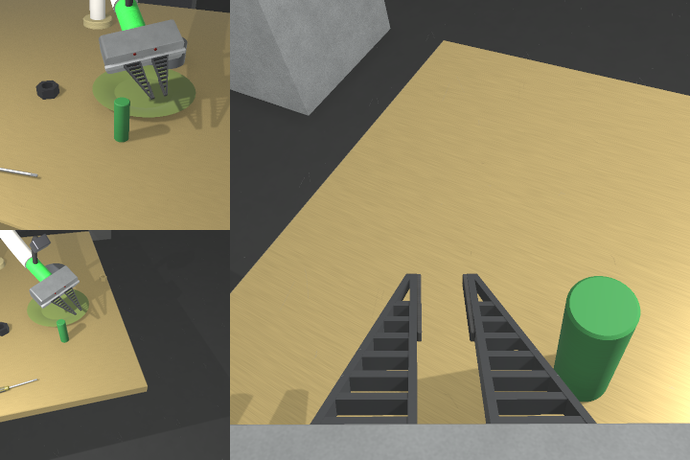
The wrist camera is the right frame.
Q1. Which is farther from the spot the photo was taken from, the cylinder near (594, 335) or the point at (684, 299)?
A1. the point at (684, 299)

Q2. How far away does the point at (527, 167) sit from the point where this was shot, in cm?
A2. 31.2 cm

Q3. The point at (679, 390) or the point at (328, 262), which one's closer?
A3. the point at (679, 390)

Q4. Depth ordering question: the point at (474, 300) in front of the point at (329, 169) relative to the camera? True or false?
A4. true

